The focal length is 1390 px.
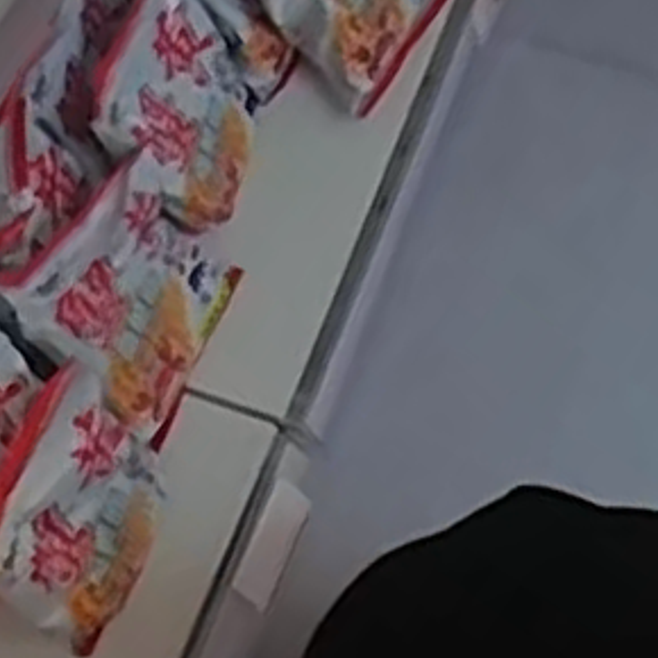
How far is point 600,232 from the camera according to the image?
1.047m

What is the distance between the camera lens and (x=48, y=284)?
73.4cm

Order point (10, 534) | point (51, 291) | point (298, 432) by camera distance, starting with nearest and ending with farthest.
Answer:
point (10, 534), point (51, 291), point (298, 432)

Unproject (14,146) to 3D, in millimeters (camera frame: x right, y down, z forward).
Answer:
(-171, -99, 746)

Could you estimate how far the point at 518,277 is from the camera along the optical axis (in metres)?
1.020

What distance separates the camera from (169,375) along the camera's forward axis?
2.595 feet

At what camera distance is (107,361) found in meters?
0.751

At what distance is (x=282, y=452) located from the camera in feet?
2.671

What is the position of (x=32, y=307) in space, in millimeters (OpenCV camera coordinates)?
(-156, -11, 723)

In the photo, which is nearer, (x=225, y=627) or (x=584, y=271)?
(x=225, y=627)

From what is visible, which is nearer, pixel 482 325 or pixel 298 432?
pixel 298 432

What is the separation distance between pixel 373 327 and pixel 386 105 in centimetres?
16.7

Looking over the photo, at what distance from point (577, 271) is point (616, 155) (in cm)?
10.3

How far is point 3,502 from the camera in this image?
25.67 inches

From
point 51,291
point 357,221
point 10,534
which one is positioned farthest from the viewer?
point 357,221

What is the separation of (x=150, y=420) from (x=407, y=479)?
0.284 m

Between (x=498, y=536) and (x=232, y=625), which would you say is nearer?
(x=498, y=536)

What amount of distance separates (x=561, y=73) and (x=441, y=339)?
0.239m

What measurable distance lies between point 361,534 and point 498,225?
9.55 inches

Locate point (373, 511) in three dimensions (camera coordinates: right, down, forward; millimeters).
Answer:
(31, 131, 1003)

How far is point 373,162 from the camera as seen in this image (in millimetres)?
917

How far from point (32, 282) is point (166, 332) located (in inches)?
3.70

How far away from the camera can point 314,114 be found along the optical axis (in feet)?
2.999
